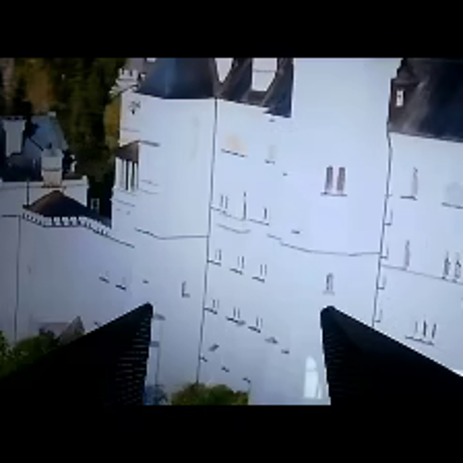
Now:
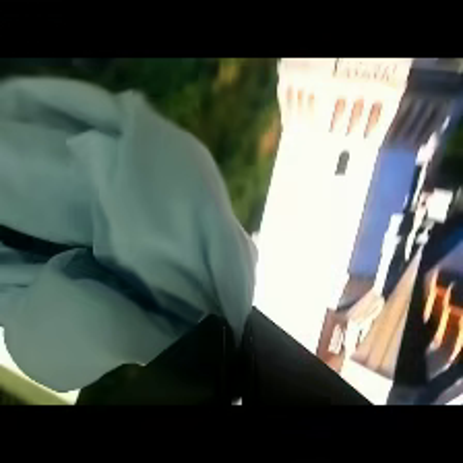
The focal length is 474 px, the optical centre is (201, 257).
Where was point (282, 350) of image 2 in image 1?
on the gripper
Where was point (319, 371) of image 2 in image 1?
on the gripper
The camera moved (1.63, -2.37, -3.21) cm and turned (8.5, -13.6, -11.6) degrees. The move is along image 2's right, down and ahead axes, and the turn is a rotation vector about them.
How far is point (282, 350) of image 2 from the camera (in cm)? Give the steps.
Same point in image 1: it moves with the camera, so can't triangulate
Estimated depth ≈ 13.3 cm
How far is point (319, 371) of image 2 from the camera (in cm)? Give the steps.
Same point in image 1: it moves with the camera, so can't triangulate
Estimated depth ≈ 11.8 cm
